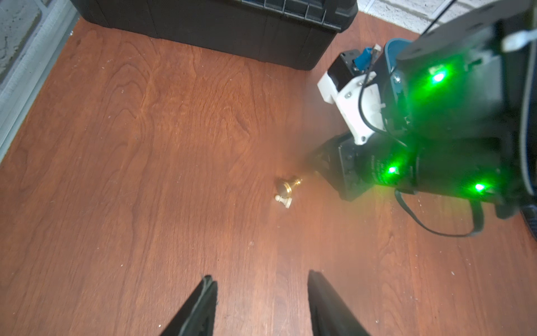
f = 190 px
Question: In the direction the gripper is pointing, how far off is the black toolbox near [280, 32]? Report lengths in cm.
Answer: 29.6 cm.

Question: In the direction the gripper is pointing, how far off is the white pawn? Report lengths in cm.
Answer: 17.0 cm.

Question: hand lined up w/ the white pawn to within 4 cm? Answer yes or no.
Answer: No.

